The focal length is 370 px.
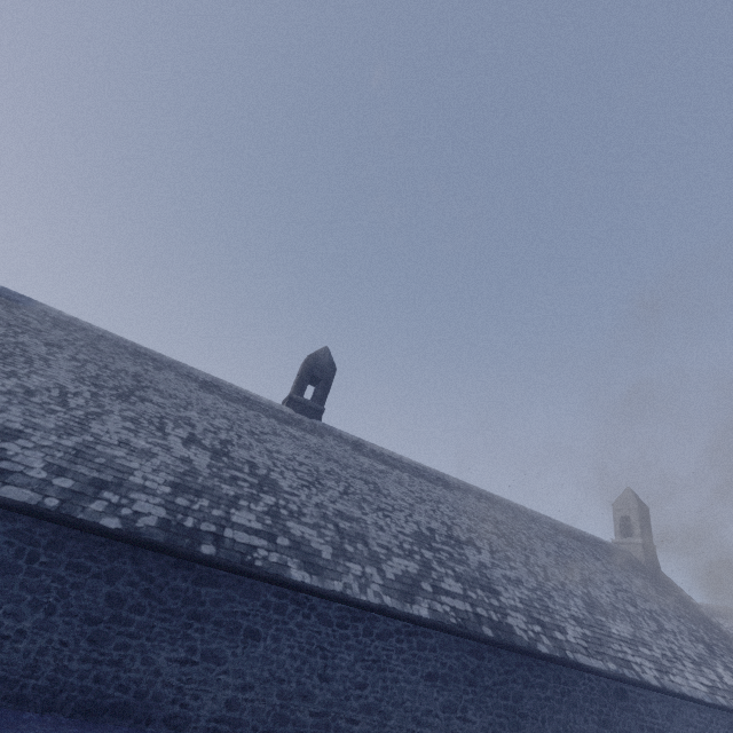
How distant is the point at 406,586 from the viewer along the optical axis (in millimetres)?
10188

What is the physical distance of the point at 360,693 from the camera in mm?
8406

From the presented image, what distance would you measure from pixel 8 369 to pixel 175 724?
963cm

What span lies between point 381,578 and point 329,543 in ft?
5.61

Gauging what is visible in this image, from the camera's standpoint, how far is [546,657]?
10.5 metres

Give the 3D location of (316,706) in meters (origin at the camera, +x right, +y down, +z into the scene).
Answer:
(-1.08, 7.39, 7.97)

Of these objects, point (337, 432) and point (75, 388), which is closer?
point (75, 388)

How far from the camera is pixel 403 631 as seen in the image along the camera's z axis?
366 inches

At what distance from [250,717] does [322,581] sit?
107 inches

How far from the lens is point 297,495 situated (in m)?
11.5

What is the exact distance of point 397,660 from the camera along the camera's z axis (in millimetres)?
9000

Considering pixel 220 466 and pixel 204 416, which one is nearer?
pixel 220 466

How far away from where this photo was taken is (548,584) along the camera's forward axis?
14156 mm

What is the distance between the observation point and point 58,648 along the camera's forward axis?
6648mm

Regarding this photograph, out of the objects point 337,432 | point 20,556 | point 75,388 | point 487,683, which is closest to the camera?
point 20,556

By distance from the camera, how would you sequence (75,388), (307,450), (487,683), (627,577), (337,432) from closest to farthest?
(487,683) < (75,388) < (307,450) < (337,432) < (627,577)

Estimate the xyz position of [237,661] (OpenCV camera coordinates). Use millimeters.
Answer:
(-2697, 6173, 7672)

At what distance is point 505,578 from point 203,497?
10.7 metres

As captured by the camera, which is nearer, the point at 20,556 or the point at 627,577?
the point at 20,556

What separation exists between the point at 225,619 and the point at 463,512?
1139cm

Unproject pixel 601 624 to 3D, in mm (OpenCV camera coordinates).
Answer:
(8680, 9524, 13516)

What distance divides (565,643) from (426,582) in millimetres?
5073

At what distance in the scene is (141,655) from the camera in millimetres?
7082
